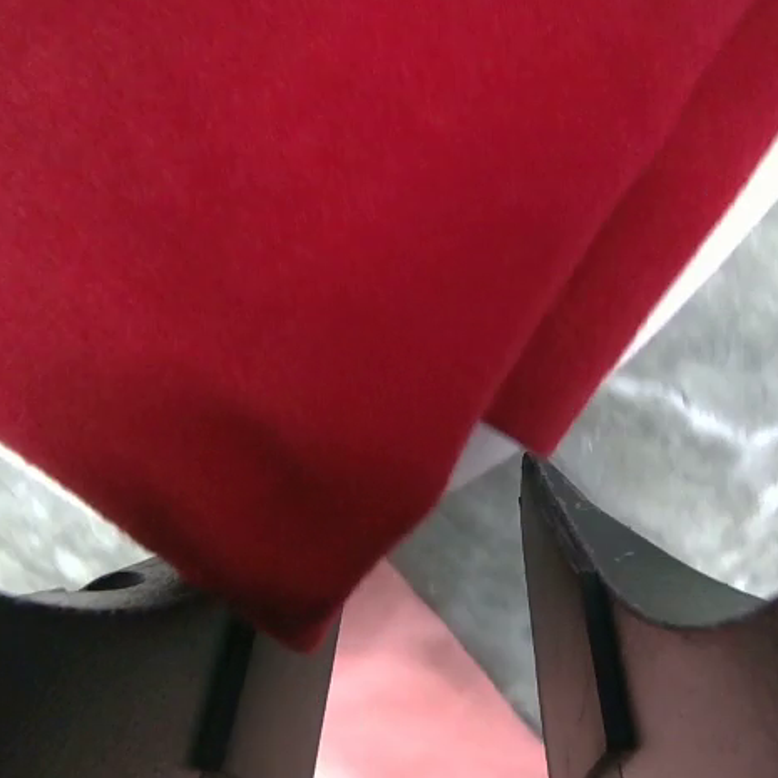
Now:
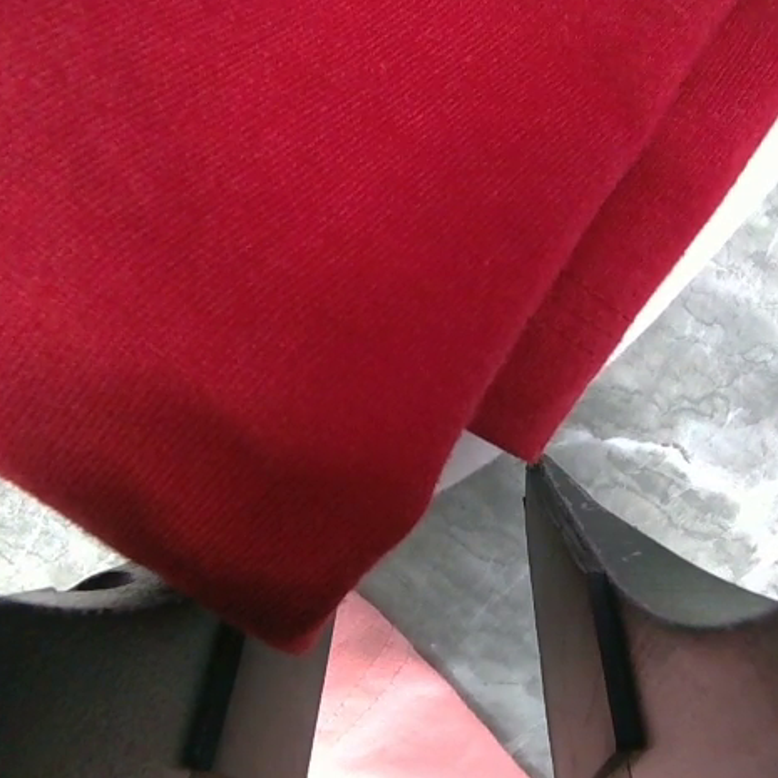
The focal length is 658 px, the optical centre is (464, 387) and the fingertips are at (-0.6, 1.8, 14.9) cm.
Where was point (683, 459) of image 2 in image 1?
[683, 403]
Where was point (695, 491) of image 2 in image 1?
[695, 436]
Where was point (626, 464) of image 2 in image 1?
[627, 407]
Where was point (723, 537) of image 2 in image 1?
[725, 483]
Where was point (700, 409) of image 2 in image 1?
[700, 351]
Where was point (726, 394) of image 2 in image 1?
[727, 336]
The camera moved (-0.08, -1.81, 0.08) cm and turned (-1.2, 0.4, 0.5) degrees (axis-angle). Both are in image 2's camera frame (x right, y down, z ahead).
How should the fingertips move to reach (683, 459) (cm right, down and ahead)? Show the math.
Match in image 1: (683, 403)
Lens distortion: small
Corrected for the turn = (683, 403) rotated by (1.2, -0.4, -0.5) degrees = (678, 387)
Disparity in y = 387 - 459 = -72 px
Pixels from centre = 387 - 387 = 0 px
Depth = (focal length * move down - pixels from centre * move ahead) / disparity = (658 * (-1.81) - 0 * 0.08) / (-72) = (-1190.98 - 0) / (-72) = -1190.98 / (-72) = 16.5 cm
Right of the camera = (x - centre x) * depth / focal length = (683 - 464) * 16.5 / 658 = 5.5 cm
Down from the camera = (y - centre y) * depth / focal length = (459 - 387) * 16.5 / 658 = 1.8 cm
From the fingertips = (right, down, depth) - fingertips = (5.5, 1.8, 16.5) - (-0.6, 1.8, 14.9) = (6.1, 0.0, 1.6) cm
Would the fingertips close on that exact spot? no
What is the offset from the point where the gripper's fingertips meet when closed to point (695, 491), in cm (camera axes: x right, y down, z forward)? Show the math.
Match in image 1: (695, 436)
Lens distortion: small
Corrected for the turn = (695, 436) rotated by (1.2, -0.4, -0.5) degrees = (690, 420)
Disparity in y = 420 - 491 = -71 px
Pixels from centre = 420 - 387 = 33 px
Depth = (focal length * move down - pixels from centre * move ahead) / disparity = (658 * (-1.81) - 33 * 0.08) / (-71) = (-1190.98 - 2.64) / (-71) = -1193.62 / (-71) = 16.8 cm
Right of the camera = (x - centre x) * depth / focal length = (695 - 464) * 16.8 / 658 = 5.9 cm
Down from the camera = (y - centre y) * depth / focal length = (491 - 387) * 16.8 / 658 = 2.7 cm
From the fingertips = (right, down, depth) - fingertips = (5.9, 2.7, 16.8) - (-0.6, 1.8, 14.9) = (6.5, 0.9, 1.9) cm
Would the fingertips close on that exact spot? no
